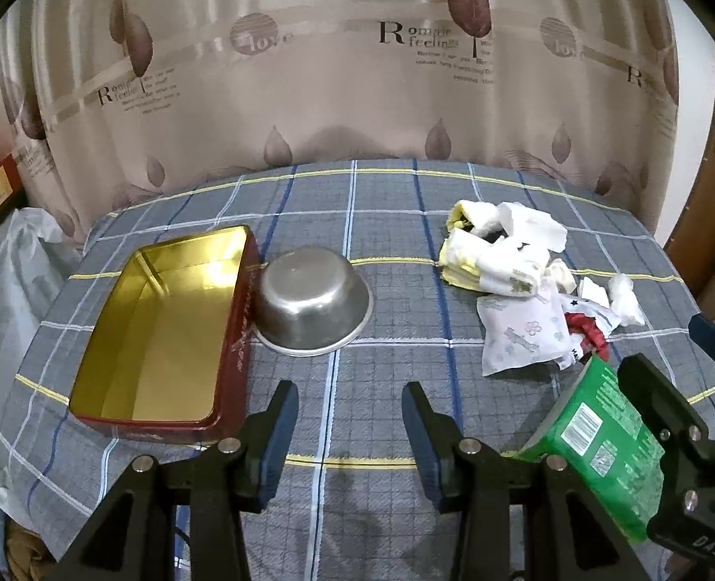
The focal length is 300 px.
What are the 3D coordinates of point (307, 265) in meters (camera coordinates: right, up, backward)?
(-0.047, 0.024, -0.280)

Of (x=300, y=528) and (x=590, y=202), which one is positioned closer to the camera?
(x=300, y=528)

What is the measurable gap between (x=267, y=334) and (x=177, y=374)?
10.2cm

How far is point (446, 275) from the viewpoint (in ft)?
1.022

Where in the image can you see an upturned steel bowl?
(313, 307)

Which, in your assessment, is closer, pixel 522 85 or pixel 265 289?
pixel 265 289

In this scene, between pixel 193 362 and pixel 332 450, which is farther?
pixel 193 362

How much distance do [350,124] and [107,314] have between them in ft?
1.482

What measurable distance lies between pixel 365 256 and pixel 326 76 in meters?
0.312

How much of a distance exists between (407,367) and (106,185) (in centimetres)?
72.1

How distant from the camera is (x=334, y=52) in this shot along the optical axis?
0.359 m

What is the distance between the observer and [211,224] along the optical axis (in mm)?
415

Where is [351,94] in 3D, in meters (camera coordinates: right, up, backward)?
(-0.007, 0.320, -0.414)

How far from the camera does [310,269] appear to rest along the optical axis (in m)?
0.276

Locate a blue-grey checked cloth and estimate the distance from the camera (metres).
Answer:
(388, 214), 0.406 metres

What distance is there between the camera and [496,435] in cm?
19.8

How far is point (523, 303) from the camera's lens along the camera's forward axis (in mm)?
243

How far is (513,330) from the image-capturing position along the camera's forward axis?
230 mm

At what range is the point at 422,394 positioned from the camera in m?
0.103
